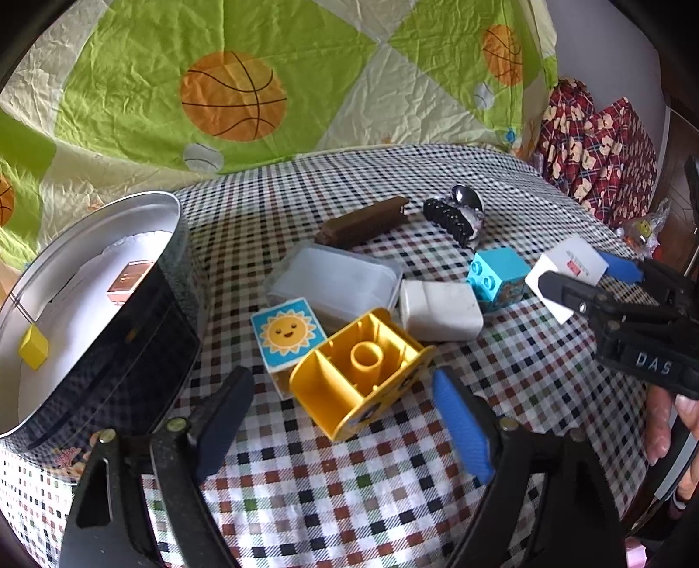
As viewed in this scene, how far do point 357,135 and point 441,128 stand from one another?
178 millimetres

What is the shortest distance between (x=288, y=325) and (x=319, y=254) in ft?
0.22

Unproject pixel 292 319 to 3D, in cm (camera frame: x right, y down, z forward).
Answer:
(-2.5, 1.0, 13.2)

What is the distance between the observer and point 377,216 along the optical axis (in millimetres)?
222

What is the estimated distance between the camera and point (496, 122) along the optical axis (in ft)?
1.39

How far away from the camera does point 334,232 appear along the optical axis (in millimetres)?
202

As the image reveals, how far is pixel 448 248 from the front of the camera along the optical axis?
22.4cm

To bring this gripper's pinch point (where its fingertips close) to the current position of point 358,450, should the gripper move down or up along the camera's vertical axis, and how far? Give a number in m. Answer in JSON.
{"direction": "down", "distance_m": 0.038}

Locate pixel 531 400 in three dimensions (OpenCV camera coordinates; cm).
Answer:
(11.4, 6.1, 12.2)

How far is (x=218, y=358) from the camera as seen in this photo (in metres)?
0.15

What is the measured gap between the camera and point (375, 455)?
0.366 ft

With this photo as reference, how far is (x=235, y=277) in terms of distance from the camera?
0.20 metres

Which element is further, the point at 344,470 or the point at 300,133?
the point at 300,133

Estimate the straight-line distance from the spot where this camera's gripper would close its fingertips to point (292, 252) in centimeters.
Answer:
9.1

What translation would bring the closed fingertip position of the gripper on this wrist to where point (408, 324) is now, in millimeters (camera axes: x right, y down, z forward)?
(38, -20, 16)

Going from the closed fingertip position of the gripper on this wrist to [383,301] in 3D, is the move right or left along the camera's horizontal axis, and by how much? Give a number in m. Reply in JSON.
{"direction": "right", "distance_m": 0.025}

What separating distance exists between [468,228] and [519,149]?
1.672ft

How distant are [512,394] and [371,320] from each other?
9.9cm

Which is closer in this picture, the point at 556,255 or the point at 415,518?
the point at 415,518

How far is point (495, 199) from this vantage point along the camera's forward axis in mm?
308

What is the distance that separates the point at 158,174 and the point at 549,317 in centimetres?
53.7

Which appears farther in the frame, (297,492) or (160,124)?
(160,124)

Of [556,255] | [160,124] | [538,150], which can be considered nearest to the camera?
[556,255]

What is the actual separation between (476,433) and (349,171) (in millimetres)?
366

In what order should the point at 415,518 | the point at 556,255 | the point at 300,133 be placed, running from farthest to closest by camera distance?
the point at 300,133, the point at 556,255, the point at 415,518

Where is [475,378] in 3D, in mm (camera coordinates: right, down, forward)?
(77, 46, 137)

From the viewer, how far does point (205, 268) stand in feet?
0.69
